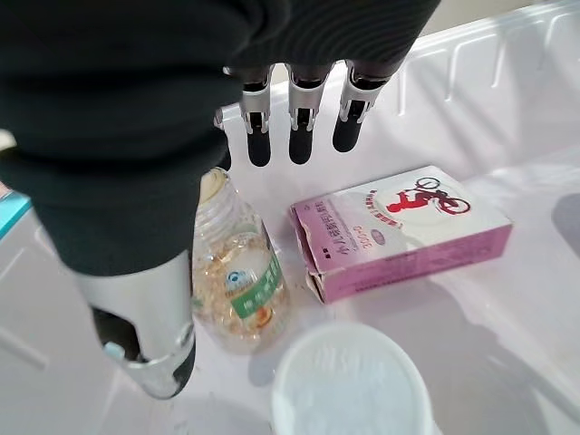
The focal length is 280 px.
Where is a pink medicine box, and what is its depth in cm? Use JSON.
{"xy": [398, 232], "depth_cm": 16.5}
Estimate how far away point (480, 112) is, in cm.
19.0
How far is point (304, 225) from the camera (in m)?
0.189
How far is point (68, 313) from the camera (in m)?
0.115
